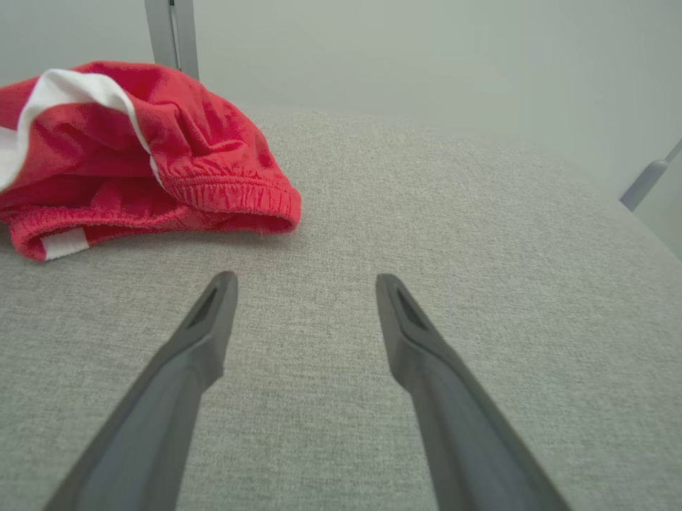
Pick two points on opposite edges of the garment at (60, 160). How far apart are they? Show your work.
Physical size ≈ 8.6 cm
Edges: (50, 69), (72, 253)
Apparent size = √((72 - 50)² + (253 - 69)²) = 185 px
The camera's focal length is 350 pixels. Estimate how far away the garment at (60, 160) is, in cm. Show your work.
Depth = focal length · physical size / apparent size = 350 · 8.6 / 185 = 16.3 cm
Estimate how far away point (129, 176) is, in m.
0.177
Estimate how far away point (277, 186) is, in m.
0.180
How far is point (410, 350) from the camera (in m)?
0.079
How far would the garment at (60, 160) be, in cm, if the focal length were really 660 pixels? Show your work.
Depth = focal length · physical size / apparent size = 660 · 8.6 / 185 = 30.7 cm
